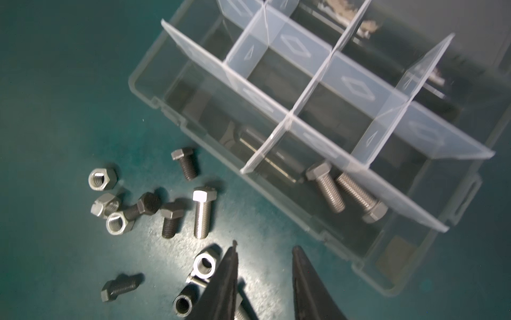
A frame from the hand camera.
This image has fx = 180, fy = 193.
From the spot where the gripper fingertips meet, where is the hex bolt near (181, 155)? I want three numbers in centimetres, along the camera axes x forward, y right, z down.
[9.9, -8.7, -5.0]
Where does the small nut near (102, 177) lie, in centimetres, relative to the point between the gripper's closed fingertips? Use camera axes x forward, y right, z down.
[12.4, -19.6, -2.4]
